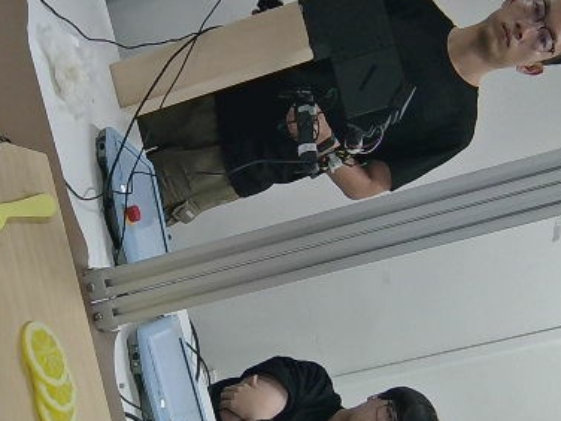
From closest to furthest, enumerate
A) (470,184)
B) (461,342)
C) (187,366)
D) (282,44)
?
(470,184)
(187,366)
(282,44)
(461,342)

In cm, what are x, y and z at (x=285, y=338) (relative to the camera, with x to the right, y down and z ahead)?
(2.0, 49.2, 264.5)

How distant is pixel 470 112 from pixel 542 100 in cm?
94.8

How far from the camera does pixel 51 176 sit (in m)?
0.685

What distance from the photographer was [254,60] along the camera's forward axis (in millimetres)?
1351

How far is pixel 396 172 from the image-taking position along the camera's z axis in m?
1.797

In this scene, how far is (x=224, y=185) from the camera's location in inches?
68.73

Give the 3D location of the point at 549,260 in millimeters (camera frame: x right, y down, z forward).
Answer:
(952, 180, 2525)

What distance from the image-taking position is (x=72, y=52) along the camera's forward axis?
1.109 meters

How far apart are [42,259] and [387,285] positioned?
208.2 centimetres

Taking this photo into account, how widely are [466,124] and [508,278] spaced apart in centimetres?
99.6

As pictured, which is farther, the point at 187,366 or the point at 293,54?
the point at 293,54

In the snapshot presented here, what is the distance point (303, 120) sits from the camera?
1.375 meters

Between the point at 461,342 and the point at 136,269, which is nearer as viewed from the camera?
the point at 136,269

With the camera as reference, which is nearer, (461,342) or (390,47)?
(390,47)

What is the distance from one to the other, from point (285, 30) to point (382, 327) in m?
1.526

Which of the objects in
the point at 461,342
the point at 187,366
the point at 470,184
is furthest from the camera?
the point at 461,342

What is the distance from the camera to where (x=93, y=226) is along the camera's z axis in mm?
1068

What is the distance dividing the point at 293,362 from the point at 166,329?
693 millimetres

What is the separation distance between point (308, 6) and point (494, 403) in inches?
70.35

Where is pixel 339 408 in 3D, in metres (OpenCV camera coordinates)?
(0.156, 0.525, 1.823)

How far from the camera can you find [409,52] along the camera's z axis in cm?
169.9

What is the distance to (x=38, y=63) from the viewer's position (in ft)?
3.385
